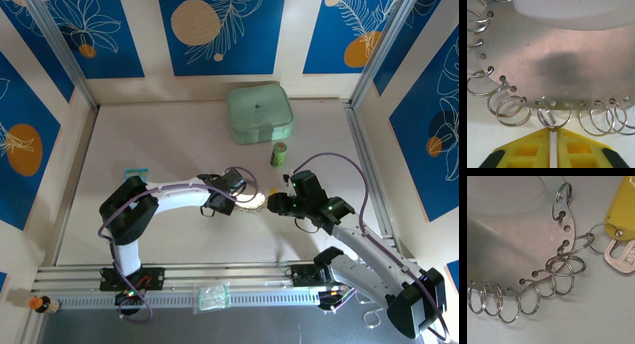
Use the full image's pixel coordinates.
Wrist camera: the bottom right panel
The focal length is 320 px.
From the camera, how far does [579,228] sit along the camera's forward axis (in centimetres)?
20.2

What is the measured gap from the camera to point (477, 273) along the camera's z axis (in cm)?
22.1

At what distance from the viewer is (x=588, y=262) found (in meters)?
0.197

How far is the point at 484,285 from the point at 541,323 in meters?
0.049

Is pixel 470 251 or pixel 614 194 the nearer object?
pixel 614 194

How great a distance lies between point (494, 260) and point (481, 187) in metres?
0.054

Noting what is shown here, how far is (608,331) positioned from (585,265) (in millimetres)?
41

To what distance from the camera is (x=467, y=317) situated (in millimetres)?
219

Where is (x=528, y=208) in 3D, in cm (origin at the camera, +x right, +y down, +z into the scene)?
(-1.5, -3.4, 21.4)

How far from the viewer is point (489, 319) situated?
0.214 meters

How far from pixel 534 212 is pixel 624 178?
0.184ft

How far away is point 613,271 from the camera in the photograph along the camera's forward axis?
19.3 centimetres

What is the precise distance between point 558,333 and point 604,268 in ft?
0.158

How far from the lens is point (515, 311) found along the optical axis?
208 mm

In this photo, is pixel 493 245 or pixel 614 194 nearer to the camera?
pixel 614 194

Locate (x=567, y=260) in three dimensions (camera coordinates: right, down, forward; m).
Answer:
(0.009, 0.000, 0.202)

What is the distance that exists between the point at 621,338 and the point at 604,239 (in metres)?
0.057

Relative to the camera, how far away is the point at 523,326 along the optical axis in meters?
0.205

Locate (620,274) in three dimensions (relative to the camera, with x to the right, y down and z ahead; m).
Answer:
(0.039, 0.009, 0.191)

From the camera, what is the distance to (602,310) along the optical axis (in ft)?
0.629
